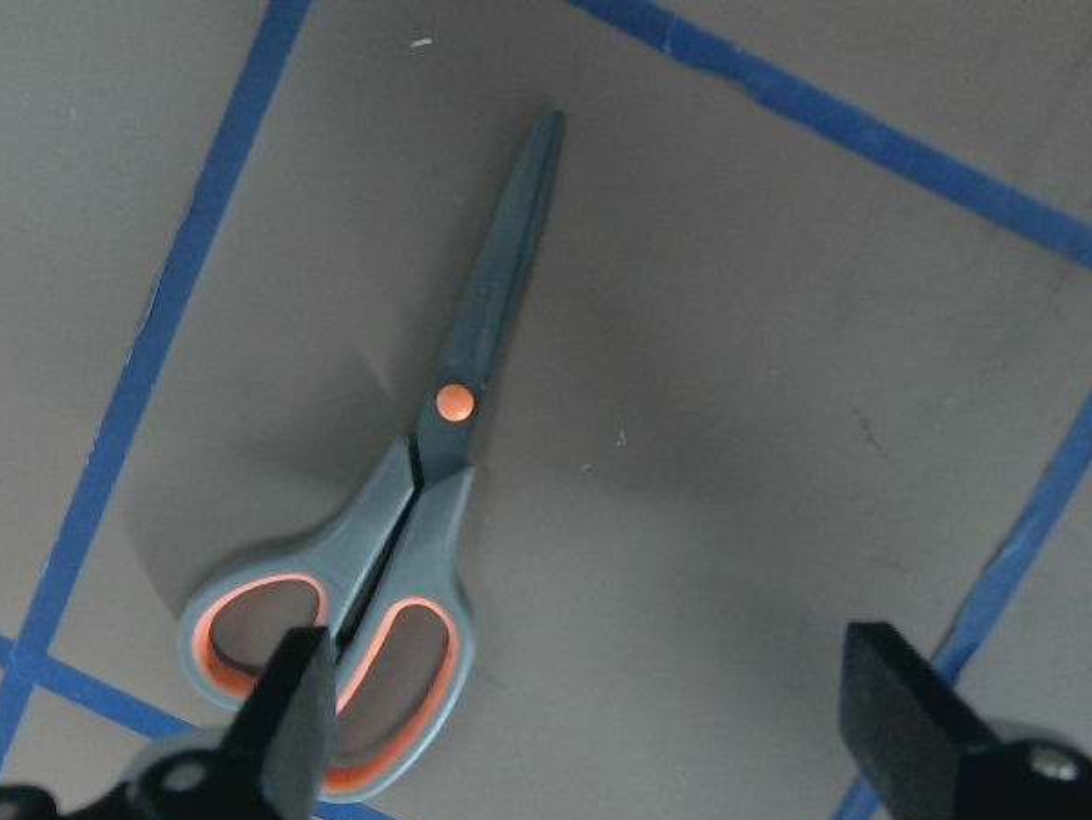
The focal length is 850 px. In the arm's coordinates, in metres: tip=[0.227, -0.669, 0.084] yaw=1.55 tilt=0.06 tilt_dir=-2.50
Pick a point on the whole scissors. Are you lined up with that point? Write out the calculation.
Whole scissors: at (380, 561)
Where the gripper would land: (583, 523)
Gap right in the picture ≈ -0.057 m
Gap up in the picture ≈ -0.009 m
Picture right, in the arm's axes = (cos(yaw), sin(yaw)) = (cos(1.55), sin(1.55)) = (0.021, 1.000)
Picture up, in the arm's axes = (-sin(yaw), cos(yaw)) = (-1.000, 0.021)
Move = gap right × picture right + gap up × picture up = -0.057 × (0.021, 1.000) + (-0.009) × (-1.000, 0.021) = (0.008, -0.057) m
New position = tip + move = (0.227, -0.669) + (0.008, -0.057) = (0.235, -0.726) m
Distance to move = √(0.008² + (-0.057)²) = 0.058 m
Lined up (within 0.02 m)? 0.058 ≥ 0.02, so no
